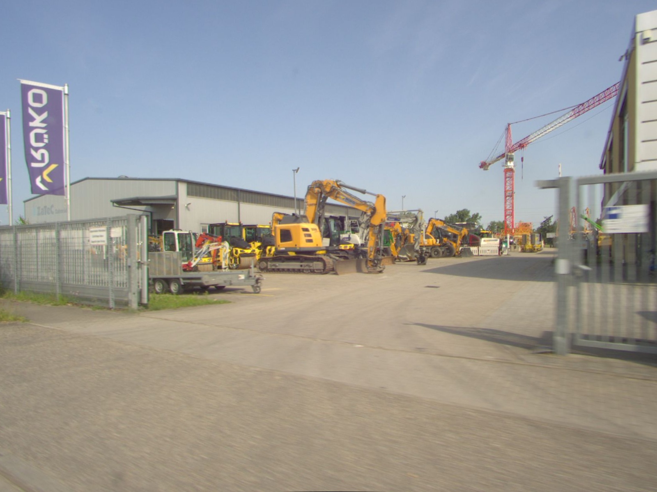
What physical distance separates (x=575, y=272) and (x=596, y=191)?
3.11 ft

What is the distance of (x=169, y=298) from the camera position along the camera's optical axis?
10.6 m

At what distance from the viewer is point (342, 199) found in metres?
20.8

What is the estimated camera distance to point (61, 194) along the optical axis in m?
12.0

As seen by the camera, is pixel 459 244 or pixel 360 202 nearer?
pixel 360 202

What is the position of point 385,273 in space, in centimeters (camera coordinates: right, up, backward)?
(287, -132, -2017)

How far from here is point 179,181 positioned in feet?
133

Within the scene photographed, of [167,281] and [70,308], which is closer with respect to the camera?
[70,308]

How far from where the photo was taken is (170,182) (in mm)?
41212

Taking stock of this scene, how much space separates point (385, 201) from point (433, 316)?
11.9 metres

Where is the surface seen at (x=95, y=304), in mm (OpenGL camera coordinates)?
(-5649, -1378, -9790)

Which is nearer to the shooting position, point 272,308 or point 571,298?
point 571,298

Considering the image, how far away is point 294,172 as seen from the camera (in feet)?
119

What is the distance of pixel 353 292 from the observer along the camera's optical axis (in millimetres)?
12584

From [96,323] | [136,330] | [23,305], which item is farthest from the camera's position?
[23,305]

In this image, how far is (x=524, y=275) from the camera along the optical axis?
18.3 m

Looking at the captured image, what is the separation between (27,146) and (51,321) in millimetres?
6134

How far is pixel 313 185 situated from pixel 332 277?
5.80 meters

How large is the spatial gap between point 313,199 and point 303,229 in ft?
6.49

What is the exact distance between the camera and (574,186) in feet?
15.7

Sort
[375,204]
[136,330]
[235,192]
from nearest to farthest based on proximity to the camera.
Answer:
[136,330], [375,204], [235,192]

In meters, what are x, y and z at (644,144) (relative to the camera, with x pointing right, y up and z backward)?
(9.36, 2.90, -11.91)

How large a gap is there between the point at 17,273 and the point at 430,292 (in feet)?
41.3
